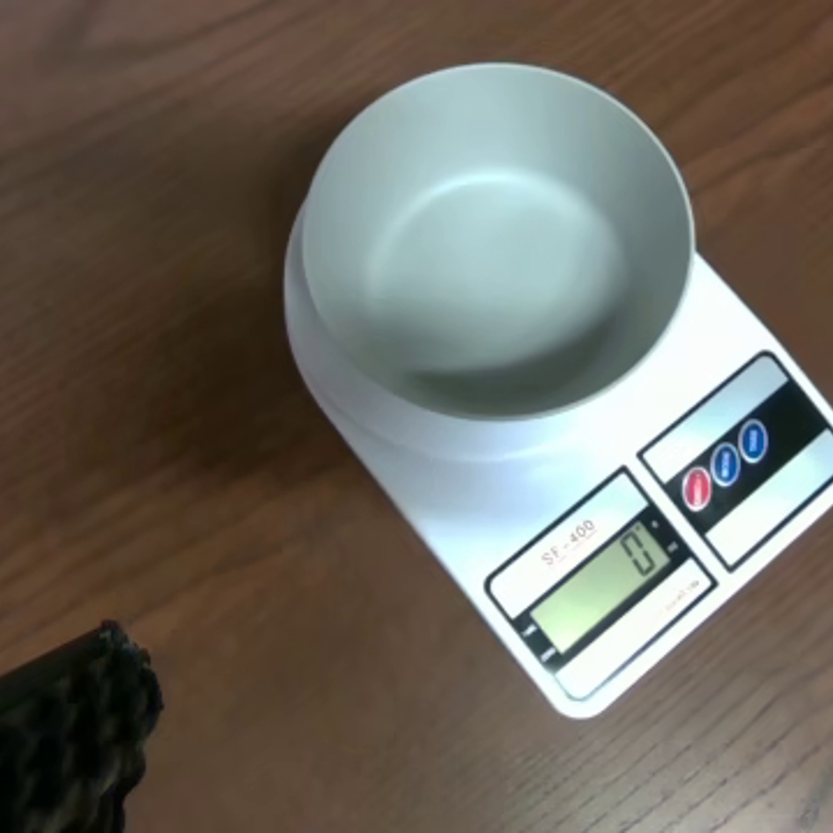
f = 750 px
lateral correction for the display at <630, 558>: right
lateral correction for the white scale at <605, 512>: right
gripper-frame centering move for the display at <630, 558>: right 4.4 cm, then down 9.3 cm
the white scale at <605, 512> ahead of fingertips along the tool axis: 15.9 cm
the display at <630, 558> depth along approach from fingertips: 15.1 cm
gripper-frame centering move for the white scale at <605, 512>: right 3.5 cm, then down 7.9 cm
